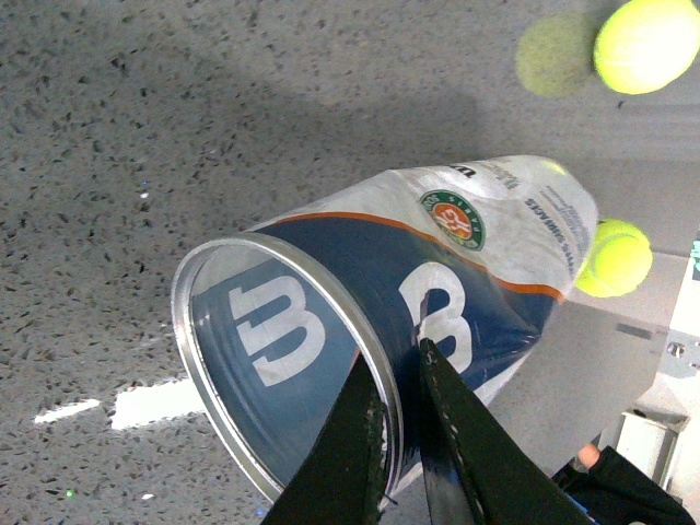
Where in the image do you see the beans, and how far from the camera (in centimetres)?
beans not found
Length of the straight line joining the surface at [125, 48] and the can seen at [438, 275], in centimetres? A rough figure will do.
11
